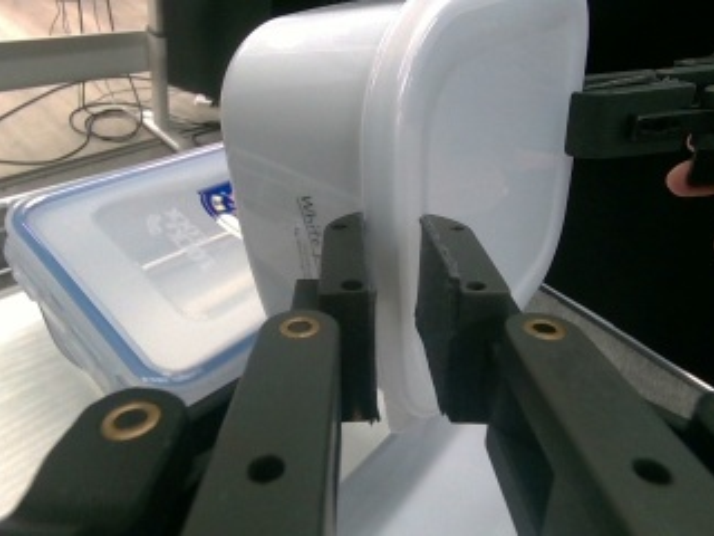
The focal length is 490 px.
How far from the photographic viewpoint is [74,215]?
20.6 centimetres

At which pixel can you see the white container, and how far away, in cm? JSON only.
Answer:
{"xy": [413, 144], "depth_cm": 12.1}

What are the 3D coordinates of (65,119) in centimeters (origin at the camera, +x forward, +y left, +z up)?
(183.7, 110.5, 56.4)

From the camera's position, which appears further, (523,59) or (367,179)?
(523,59)

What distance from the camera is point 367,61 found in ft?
0.41

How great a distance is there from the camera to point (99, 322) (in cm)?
16.8

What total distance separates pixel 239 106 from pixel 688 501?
0.15m

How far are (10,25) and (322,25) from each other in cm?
262.5

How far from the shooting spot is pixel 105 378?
0.548 ft

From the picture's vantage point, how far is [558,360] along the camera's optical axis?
7.0 centimetres

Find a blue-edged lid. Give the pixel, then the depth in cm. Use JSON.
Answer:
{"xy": [128, 278], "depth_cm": 18.6}

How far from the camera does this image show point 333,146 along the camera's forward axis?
0.437 ft

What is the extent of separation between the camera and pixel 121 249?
0.645ft

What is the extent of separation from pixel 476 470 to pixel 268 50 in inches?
16.66

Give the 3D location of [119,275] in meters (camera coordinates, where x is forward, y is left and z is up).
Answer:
(0.186, 0.091, -0.003)

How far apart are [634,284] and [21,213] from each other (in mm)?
1153

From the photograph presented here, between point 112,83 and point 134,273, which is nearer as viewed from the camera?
point 134,273

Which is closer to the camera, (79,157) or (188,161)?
(188,161)

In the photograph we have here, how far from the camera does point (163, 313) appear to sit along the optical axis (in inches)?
6.97
